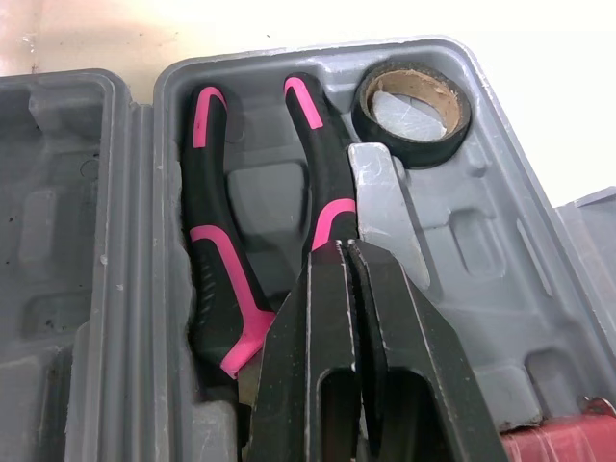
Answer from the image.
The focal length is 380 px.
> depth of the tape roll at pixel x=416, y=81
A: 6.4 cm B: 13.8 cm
B
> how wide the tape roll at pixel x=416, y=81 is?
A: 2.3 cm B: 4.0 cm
B
